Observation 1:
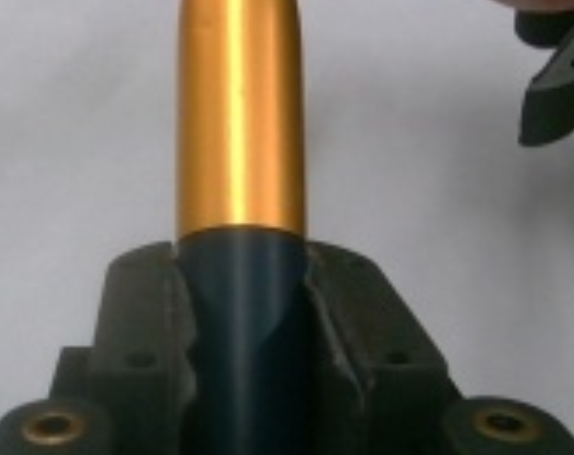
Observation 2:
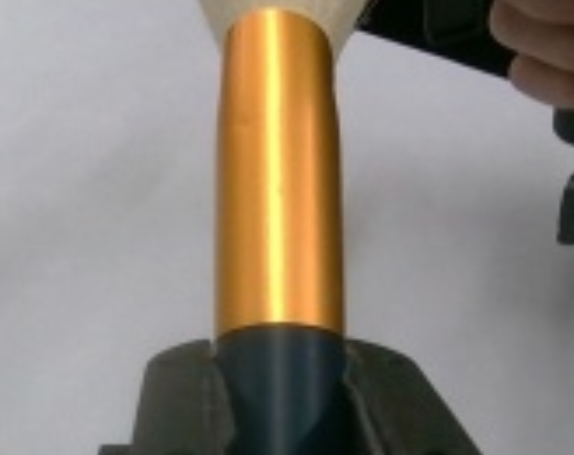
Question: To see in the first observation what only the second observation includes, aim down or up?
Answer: Up.

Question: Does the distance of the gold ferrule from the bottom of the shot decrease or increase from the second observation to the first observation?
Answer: Increase.

